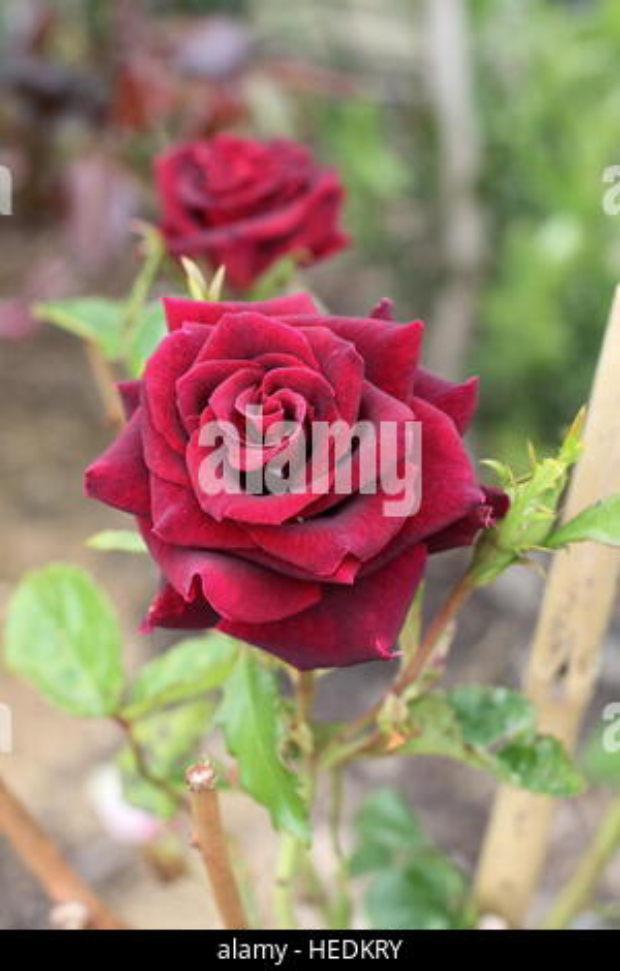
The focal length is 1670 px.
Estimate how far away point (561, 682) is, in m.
0.486
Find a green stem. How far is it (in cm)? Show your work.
Pixel: (339, 856)
Endpoints: (335, 769), (342, 928)
Size in pixels = sqrt((342 - 335)^2 + (928 - 769)^2) = 159 px
Real size: about 5.2 cm
Depth = focal length * real size / size in pixels = 1670 * 5.2 / 159 = 54.6 cm
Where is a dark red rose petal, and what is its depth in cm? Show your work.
Pixel: (344, 620)
Endpoints: (265, 649), (420, 579)
Size in pixels = sqrt((420 - 265)^2 + (649 - 579)^2) = 170 px
Real size: about 3.8 cm
Depth = focal length * real size / size in pixels = 1670 * 3.8 / 170 = 37.3 cm
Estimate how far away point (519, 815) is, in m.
0.514
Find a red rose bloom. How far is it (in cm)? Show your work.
Pixel: (302, 534)
Endpoints: (174, 298), (389, 653)
Size in pixels = sqrt((389 - 174)^2 + (653 - 298)^2) = 415 px
Real size: about 9.4 cm
Depth = focal length * real size / size in pixels = 1670 * 9.4 / 415 = 37.8 cm
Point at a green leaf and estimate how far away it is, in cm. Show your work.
Pixel: (261, 744)
Endpoints: (238, 658), (294, 835)
Size in pixels = sqrt((294 - 238)^2 + (835 - 658)^2) = 186 px
Real size: about 4.7 cm
Depth = focal length * real size / size in pixels = 1670 * 4.7 / 186 = 42.2 cm
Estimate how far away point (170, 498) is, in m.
0.372
